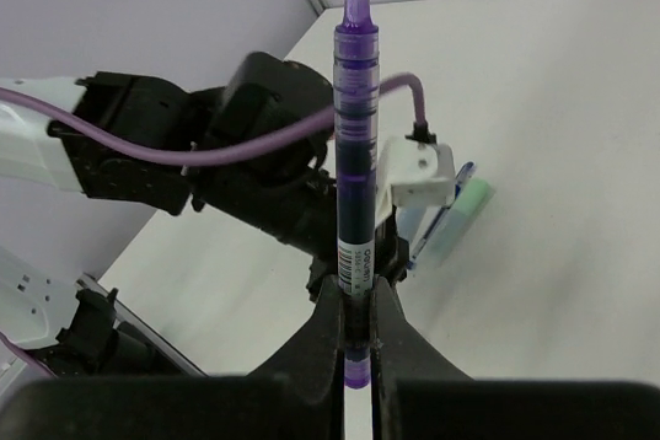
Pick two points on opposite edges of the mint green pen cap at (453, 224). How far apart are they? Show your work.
Real size ≈ 11.1 cm
Edges: (427, 262), (484, 182)
Size in pixels = √((484 − 427)² + (262 − 182)²) = 98 px
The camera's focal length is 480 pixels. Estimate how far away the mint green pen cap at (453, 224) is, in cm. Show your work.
Distance from the camera = focal length × real size ÷ size in pixels = 480 × 11.1 ÷ 98 = 54.4 cm
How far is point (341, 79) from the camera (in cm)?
9.8
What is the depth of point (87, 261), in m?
0.84
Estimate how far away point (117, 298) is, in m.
0.74
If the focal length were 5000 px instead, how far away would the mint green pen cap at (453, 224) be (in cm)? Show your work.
Distance from the camera = focal length × real size ÷ size in pixels = 5000 × 11.1 ÷ 98 = 566.3 cm
